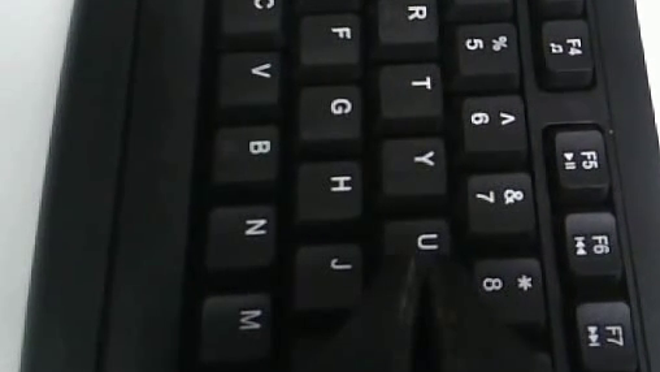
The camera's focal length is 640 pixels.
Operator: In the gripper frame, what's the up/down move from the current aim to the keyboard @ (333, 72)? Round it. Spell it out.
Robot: Up four centimetres.
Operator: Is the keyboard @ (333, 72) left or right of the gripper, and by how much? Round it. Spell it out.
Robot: Left two centimetres.
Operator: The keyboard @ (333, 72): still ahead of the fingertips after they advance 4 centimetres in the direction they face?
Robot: Yes.
